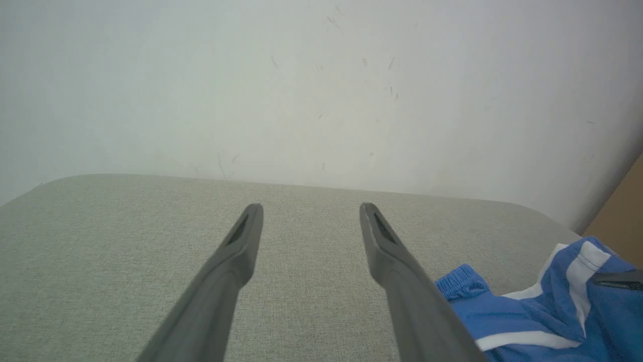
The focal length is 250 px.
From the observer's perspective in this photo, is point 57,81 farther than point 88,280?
Yes

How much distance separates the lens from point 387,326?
23.1 cm

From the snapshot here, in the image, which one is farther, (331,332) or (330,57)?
(330,57)

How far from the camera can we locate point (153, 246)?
0.938 feet

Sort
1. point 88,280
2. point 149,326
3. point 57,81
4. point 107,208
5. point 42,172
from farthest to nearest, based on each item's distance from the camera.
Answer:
1. point 42,172
2. point 57,81
3. point 107,208
4. point 88,280
5. point 149,326

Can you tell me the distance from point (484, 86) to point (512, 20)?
15.3cm

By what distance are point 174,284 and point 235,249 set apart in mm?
218

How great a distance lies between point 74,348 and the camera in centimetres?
18.2

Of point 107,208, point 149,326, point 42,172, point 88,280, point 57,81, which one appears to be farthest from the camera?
point 42,172

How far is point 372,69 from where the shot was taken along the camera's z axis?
56.8 cm

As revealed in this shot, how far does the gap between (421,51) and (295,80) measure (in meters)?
0.296

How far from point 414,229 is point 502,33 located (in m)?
0.536

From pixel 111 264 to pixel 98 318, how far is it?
2.57 inches

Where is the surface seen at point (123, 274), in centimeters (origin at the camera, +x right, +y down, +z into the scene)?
(-20.0, 10.2, 24.6)

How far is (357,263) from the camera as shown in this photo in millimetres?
298

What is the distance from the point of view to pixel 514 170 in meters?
0.753

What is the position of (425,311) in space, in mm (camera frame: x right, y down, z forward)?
(24, 32, 57)

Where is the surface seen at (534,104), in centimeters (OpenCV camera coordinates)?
(58.7, -18.9, 66.1)

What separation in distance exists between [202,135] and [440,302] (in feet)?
2.054

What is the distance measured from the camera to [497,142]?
2.294 ft

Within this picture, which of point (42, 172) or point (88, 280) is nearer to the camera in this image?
point (88, 280)

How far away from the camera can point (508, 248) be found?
36.9cm

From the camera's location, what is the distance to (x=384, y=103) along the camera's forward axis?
0.608 m
